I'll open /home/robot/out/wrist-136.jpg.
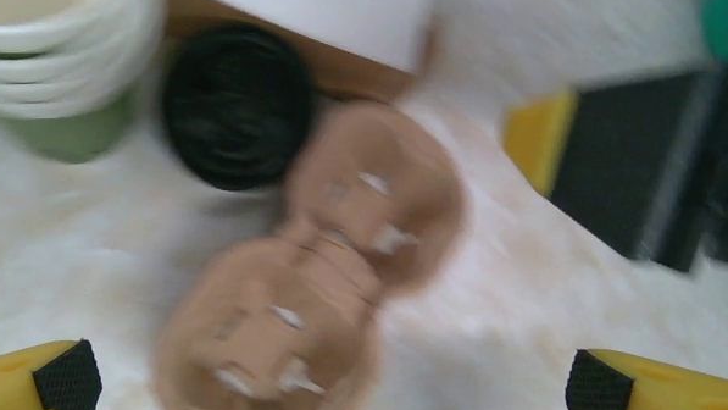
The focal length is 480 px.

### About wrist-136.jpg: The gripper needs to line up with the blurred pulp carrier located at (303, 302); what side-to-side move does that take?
It's 17 mm left.

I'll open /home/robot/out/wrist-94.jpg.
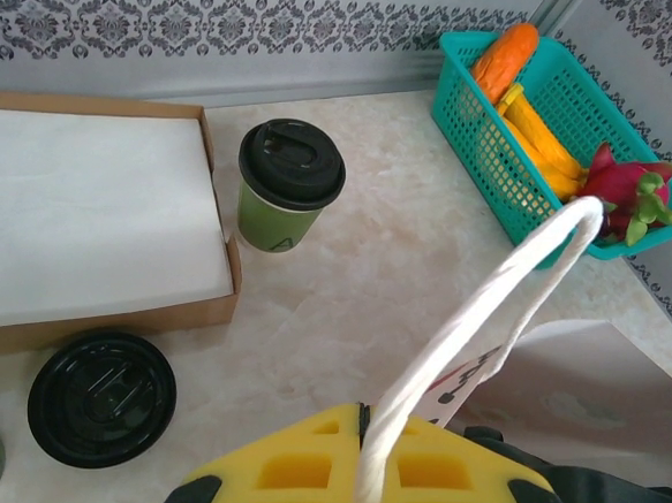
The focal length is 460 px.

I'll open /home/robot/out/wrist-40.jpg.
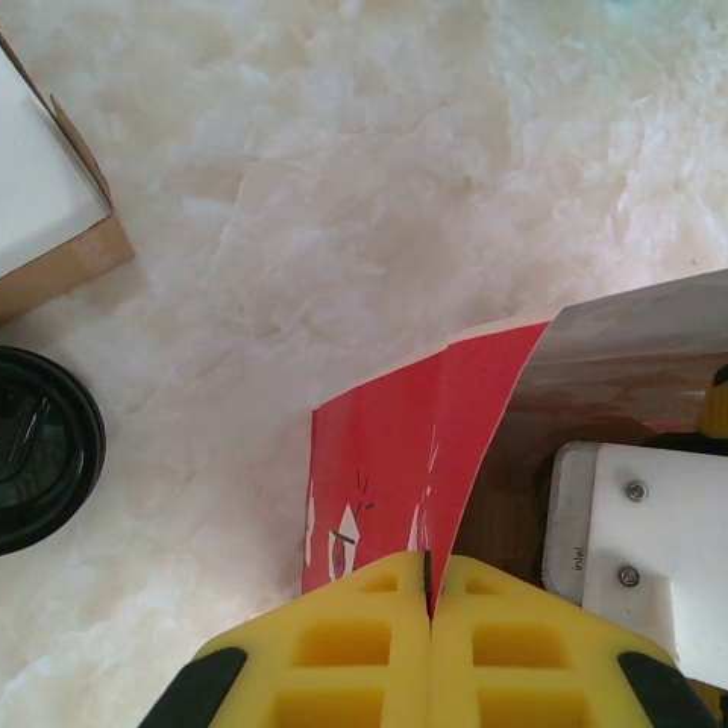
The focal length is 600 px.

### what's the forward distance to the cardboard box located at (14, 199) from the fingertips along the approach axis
Close to 191 mm.

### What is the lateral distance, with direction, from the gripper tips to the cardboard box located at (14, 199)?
182 mm left.

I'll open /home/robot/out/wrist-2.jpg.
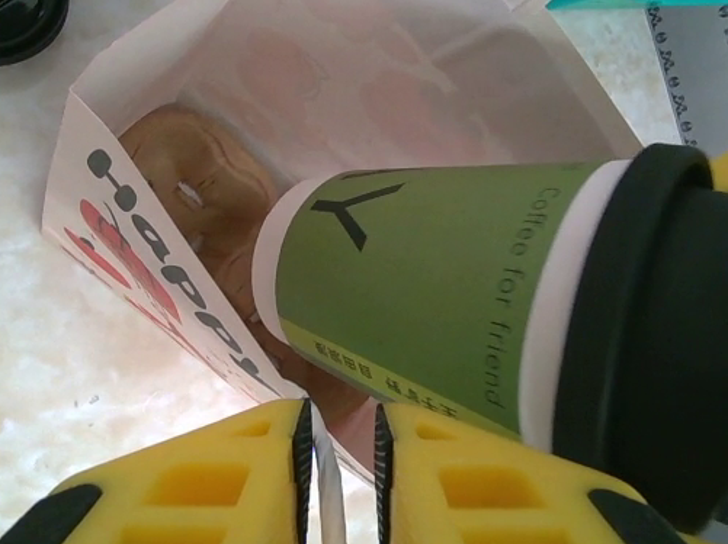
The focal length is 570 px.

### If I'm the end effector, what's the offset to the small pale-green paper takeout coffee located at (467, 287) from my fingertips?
To get to the small pale-green paper takeout coffee located at (467, 287): 25 mm right, 7 mm up and 31 mm forward.

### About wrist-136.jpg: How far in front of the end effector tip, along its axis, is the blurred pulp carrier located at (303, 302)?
Looks like 149 mm.

